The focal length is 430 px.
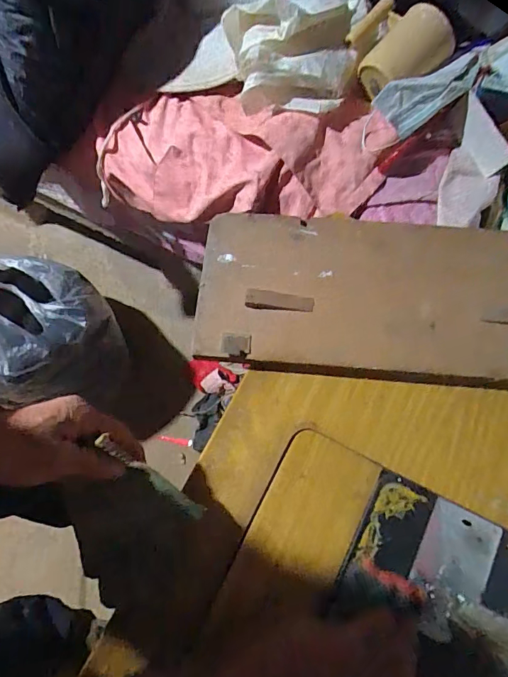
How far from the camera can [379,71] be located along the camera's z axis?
0.59 metres

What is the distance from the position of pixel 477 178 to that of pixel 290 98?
0.29 m

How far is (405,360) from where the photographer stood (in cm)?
46.7

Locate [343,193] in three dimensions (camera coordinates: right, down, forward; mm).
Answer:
(132, -213, 638)

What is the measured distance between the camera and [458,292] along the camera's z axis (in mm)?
485

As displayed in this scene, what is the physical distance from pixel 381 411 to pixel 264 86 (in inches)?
18.93

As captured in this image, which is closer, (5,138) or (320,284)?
(320,284)

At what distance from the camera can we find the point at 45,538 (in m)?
1.09

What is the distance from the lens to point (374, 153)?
2.052 feet

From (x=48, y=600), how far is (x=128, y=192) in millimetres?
885

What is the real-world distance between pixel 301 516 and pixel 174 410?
84.7 centimetres

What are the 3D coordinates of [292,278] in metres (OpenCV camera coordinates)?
(0.044, -0.069, 0.499)

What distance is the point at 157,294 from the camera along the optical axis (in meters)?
1.32

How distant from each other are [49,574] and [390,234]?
1.12 m

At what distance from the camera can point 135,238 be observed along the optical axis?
1075 millimetres

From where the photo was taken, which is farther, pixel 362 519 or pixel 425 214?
pixel 425 214

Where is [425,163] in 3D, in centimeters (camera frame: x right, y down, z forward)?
(25.1, -25.7, 63.7)

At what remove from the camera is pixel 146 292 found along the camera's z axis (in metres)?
1.33

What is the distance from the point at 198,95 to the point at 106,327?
58.9 cm

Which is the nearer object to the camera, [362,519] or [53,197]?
[362,519]

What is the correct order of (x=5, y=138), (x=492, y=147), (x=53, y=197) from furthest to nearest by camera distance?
(x=53, y=197) → (x=5, y=138) → (x=492, y=147)

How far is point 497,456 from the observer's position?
1.490 feet

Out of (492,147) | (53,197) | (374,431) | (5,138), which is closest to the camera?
(374,431)
